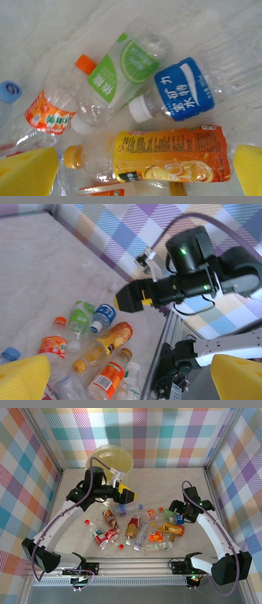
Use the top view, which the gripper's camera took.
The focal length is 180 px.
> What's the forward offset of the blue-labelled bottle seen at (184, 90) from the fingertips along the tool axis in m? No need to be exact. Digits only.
0.09
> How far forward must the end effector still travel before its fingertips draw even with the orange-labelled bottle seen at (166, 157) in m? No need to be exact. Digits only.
0.07
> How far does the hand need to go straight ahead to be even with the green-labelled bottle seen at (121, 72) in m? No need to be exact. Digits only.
0.11
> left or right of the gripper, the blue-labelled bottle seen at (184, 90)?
right
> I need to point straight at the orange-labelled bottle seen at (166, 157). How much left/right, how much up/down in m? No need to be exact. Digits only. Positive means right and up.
(+0.02, -0.08)
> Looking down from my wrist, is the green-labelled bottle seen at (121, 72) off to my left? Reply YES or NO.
YES
